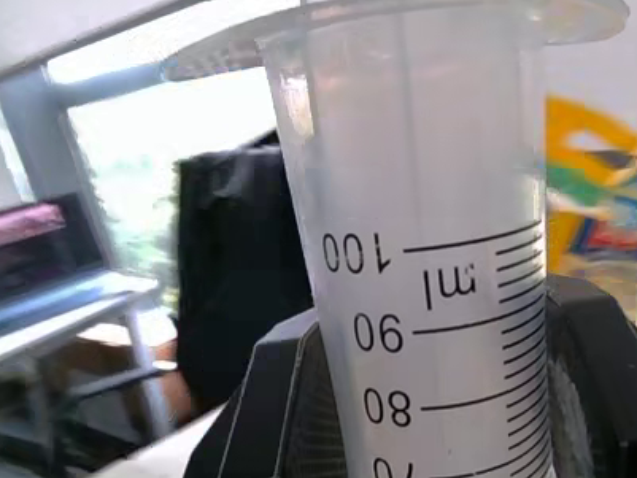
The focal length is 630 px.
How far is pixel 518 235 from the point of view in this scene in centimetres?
7.8

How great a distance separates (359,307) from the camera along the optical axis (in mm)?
80

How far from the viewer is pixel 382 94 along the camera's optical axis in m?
0.07

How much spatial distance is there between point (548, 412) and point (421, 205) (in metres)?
0.04

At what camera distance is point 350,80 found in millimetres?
76

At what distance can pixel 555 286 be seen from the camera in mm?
87

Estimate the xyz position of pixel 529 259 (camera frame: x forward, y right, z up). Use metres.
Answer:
(0.080, 0.028, -0.003)

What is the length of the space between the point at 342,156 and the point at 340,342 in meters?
0.02

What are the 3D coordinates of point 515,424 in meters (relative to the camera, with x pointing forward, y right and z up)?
(0.082, 0.027, -0.025)

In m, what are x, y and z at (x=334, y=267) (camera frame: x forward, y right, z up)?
(0.082, 0.002, -0.004)

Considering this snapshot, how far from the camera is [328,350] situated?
86mm

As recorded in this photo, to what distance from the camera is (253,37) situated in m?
0.08

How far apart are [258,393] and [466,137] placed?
4.0 cm

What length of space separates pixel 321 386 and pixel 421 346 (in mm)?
16

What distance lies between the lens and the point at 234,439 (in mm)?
70

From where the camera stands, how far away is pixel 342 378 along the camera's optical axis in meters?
0.09
